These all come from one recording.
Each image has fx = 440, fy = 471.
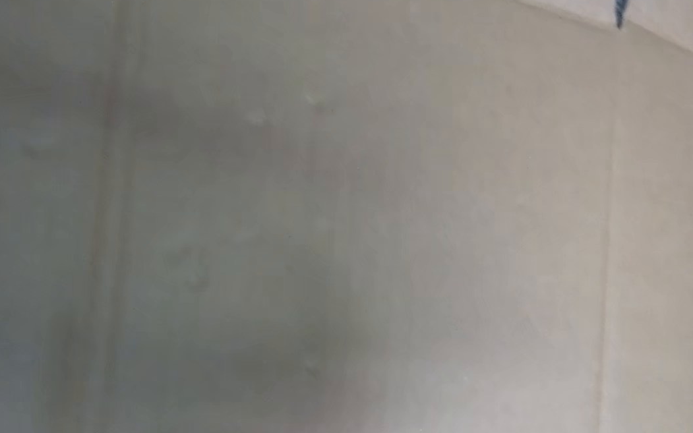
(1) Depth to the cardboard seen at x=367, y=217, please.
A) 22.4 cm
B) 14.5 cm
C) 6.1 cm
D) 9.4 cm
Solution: B
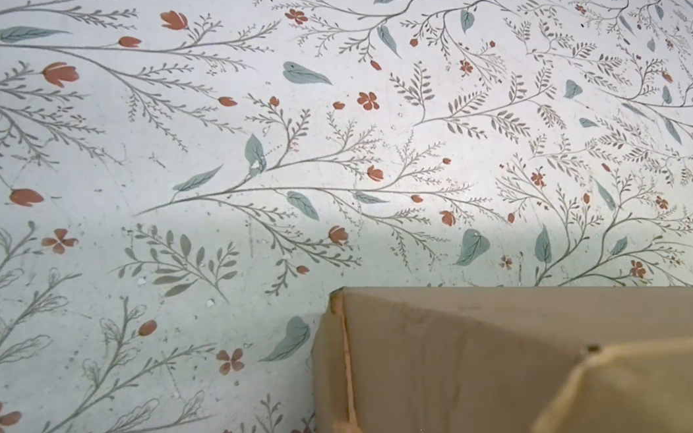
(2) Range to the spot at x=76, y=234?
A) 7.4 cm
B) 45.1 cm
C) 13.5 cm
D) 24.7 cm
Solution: D
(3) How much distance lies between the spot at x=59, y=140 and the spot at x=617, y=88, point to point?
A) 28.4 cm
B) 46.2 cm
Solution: B
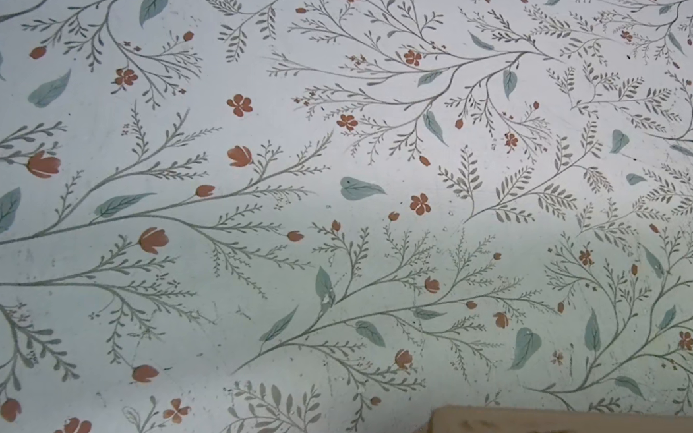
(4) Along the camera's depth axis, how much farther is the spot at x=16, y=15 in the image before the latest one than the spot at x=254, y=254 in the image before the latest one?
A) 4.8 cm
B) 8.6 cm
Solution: A
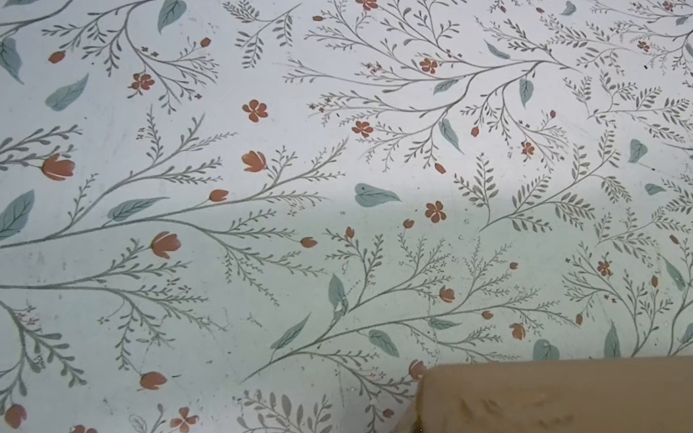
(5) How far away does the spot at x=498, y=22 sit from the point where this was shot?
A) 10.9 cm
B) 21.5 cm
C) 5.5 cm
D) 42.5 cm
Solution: D
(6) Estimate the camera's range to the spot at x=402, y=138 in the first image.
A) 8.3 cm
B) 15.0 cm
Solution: B
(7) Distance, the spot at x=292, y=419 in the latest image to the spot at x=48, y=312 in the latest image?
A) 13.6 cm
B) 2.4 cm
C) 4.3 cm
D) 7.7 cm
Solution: A
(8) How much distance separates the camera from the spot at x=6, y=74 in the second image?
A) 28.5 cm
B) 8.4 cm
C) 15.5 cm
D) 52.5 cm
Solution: A
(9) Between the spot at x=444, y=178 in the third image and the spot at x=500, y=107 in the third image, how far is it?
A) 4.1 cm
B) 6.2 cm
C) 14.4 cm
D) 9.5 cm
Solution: D
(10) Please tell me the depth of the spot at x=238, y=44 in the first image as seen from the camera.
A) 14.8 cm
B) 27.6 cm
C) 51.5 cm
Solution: A
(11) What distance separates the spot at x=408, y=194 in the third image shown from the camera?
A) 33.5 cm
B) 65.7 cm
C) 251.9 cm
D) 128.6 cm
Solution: A
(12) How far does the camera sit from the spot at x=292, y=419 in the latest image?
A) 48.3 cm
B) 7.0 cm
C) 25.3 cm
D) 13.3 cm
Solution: C
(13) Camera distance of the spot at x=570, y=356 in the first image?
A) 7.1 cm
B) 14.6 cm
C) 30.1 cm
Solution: B
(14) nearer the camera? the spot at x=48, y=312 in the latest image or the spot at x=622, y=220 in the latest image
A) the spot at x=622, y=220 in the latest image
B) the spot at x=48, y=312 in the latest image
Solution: B
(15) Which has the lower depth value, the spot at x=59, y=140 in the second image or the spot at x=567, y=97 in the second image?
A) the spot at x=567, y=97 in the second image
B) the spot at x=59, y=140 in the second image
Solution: B
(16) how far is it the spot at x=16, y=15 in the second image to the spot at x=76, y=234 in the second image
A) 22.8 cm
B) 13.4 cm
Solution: B
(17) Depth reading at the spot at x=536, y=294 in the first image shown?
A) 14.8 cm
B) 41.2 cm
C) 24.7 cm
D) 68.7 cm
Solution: A
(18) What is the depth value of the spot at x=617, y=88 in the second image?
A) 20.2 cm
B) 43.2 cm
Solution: B
